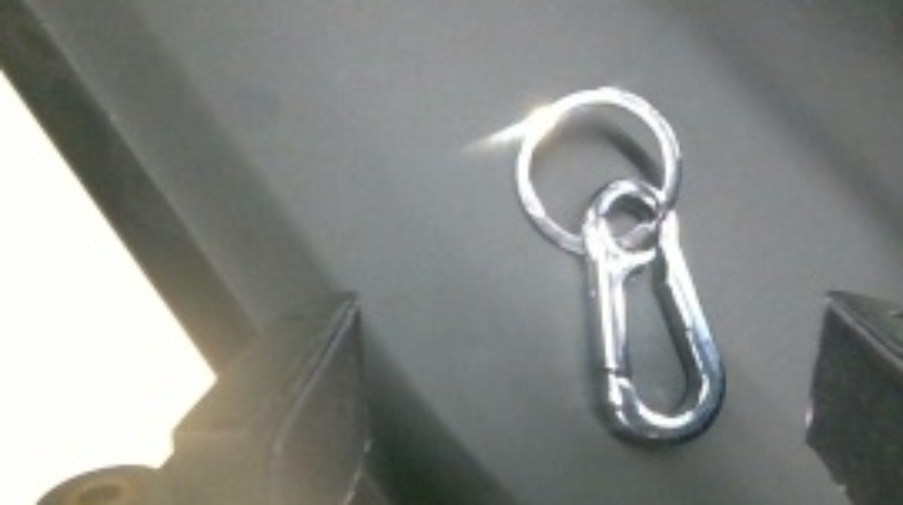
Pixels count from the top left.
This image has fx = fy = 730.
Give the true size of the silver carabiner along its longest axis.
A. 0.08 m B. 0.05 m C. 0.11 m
B.
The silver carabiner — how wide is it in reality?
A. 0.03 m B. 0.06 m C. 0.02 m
C.
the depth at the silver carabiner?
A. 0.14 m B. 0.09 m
A.
